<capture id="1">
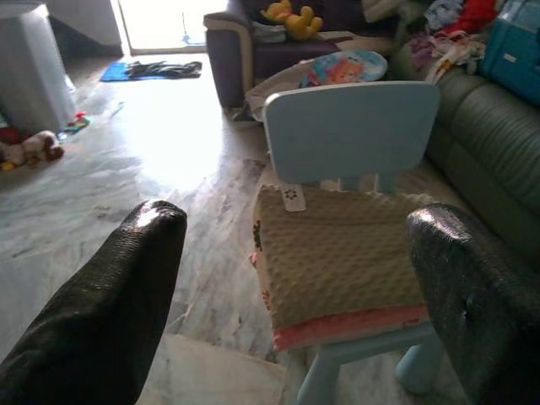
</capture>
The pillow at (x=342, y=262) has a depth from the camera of 62.2cm.
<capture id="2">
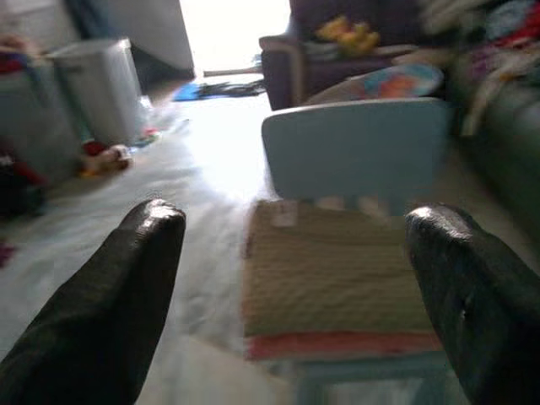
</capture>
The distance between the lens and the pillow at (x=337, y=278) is 62.4cm.
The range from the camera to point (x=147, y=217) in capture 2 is 8.6cm.
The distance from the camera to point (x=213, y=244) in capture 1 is 121.0cm.
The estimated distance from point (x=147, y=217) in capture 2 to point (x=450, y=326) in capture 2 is 7.7cm.
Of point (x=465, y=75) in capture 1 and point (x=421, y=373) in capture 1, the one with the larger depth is point (x=465, y=75) in capture 1.
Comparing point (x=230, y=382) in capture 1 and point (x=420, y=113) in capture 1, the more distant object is point (x=230, y=382) in capture 1.
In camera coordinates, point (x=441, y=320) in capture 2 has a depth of 8.4cm.
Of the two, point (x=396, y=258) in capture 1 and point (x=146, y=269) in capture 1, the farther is point (x=396, y=258) in capture 1.
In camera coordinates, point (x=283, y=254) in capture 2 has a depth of 66.5cm.
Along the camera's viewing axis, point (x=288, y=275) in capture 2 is 63.2cm out.
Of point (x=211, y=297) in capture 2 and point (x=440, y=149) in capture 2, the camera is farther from point (x=211, y=297) in capture 2.
